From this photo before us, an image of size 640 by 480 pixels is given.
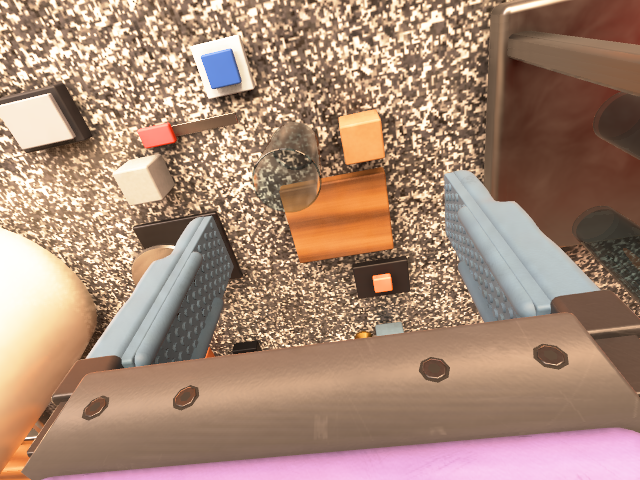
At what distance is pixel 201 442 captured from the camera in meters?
0.056

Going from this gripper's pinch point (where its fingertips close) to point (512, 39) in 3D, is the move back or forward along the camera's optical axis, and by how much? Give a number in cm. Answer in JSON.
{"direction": "forward", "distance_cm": 22.3}

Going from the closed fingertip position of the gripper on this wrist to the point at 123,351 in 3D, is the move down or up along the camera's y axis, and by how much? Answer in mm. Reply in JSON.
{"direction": "down", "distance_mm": 35}

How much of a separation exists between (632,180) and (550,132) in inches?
5.56

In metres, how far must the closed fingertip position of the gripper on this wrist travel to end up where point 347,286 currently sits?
0.486

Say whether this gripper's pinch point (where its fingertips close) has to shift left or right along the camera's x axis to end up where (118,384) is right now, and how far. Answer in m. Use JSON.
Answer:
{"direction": "left", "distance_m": 0.043}

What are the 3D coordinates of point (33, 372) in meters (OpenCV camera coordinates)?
(-0.411, 0.190, 0.517)

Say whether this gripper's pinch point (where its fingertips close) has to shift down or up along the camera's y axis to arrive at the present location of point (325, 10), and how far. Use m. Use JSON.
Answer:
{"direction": "up", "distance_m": 0.252}

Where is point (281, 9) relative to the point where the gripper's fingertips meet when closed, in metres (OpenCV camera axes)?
(-0.048, -0.254, 0.254)

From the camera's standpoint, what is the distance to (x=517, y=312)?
0.266ft

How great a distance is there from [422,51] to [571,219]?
310mm

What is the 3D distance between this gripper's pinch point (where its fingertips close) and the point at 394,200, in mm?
401

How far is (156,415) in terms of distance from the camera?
2.45 inches

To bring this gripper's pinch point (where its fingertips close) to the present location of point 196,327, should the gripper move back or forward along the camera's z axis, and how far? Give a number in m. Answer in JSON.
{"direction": "back", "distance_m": 0.031}

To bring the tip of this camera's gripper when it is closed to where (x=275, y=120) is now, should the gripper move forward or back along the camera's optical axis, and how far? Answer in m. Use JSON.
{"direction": "forward", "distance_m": 0.322}

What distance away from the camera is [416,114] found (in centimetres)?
46.8

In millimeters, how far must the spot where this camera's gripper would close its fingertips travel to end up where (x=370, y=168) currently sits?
374

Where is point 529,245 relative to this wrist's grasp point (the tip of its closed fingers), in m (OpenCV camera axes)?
(0.050, 0.008, -0.060)

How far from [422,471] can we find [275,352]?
1.26 inches

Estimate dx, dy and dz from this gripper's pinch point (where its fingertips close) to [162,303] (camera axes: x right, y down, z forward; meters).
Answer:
(-0.051, 0.026, -0.047)
